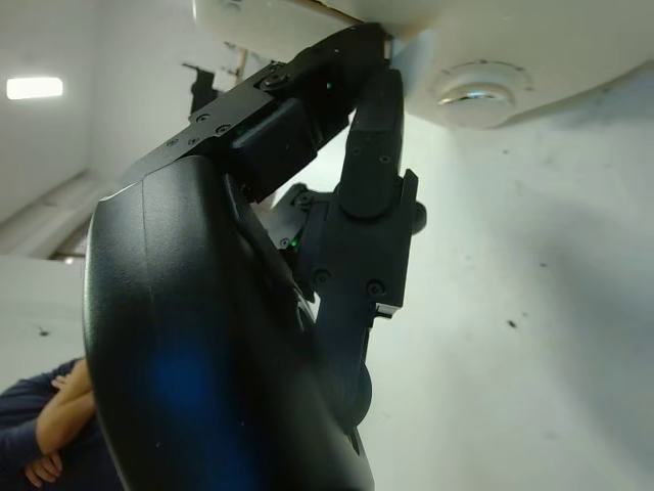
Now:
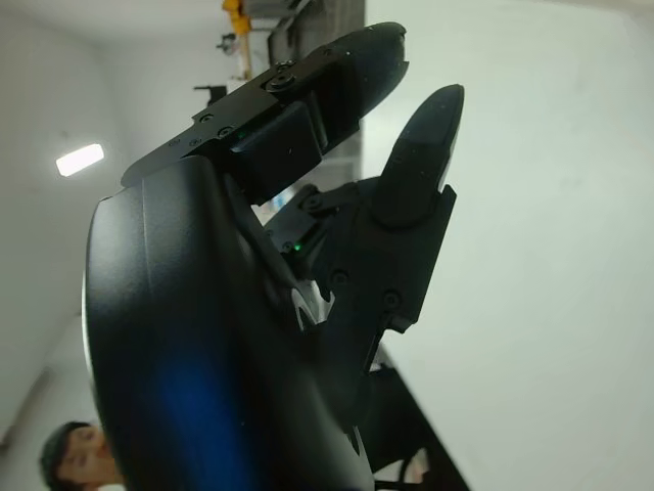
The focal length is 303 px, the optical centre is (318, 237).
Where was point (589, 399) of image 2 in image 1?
out of view
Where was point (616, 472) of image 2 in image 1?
out of view
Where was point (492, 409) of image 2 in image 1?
out of view
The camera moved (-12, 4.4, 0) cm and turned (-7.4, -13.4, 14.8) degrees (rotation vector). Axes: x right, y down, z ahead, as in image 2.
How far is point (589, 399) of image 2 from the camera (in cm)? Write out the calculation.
In image 1: out of view, so can't triangulate
Depth ≈ 24.6 cm
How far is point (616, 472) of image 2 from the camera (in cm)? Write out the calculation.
In image 1: out of view, so can't triangulate
Depth ≈ 22.2 cm
